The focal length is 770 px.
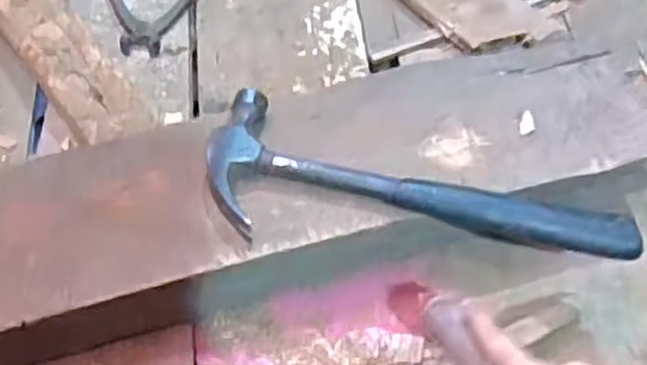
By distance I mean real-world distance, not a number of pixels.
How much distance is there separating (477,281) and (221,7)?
0.396 m

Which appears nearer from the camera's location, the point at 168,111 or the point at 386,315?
the point at 386,315

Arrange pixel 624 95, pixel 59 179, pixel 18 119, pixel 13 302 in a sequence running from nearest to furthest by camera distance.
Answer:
pixel 13 302, pixel 59 179, pixel 624 95, pixel 18 119

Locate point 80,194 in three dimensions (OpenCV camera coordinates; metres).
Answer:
(-0.193, 0.010, 0.598)

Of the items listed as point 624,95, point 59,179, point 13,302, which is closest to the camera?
point 13,302

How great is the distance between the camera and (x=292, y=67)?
791 millimetres

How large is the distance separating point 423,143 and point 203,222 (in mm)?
193

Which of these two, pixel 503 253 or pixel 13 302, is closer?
pixel 13 302

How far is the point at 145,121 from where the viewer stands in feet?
2.356

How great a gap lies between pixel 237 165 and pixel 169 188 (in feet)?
0.198

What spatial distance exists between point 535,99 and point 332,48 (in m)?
0.236

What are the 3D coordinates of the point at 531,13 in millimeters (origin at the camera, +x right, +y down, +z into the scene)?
(214, -175, 818)

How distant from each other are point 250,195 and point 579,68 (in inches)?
12.23

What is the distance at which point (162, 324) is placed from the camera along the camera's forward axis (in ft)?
2.035

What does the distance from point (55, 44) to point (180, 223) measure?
25.3 cm

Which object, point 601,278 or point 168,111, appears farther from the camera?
point 168,111

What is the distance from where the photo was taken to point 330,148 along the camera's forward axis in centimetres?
64.3

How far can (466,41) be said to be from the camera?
808 millimetres

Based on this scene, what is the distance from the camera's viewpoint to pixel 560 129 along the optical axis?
0.648 metres

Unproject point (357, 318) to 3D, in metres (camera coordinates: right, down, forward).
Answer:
(0.028, 0.114, 0.652)

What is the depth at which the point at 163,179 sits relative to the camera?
61.6 centimetres

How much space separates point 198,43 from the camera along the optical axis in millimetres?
806

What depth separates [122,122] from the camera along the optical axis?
27.79 inches
